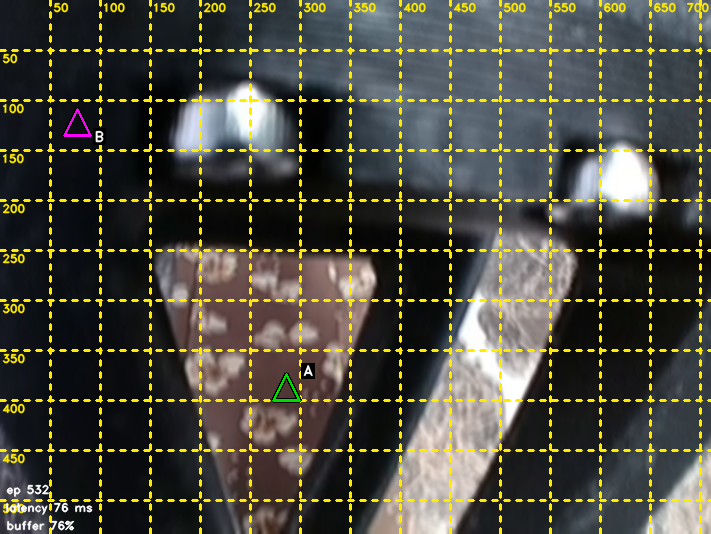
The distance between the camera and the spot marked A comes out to 0.131m.
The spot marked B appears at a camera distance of 0.026m.
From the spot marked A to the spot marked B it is 0.110m.
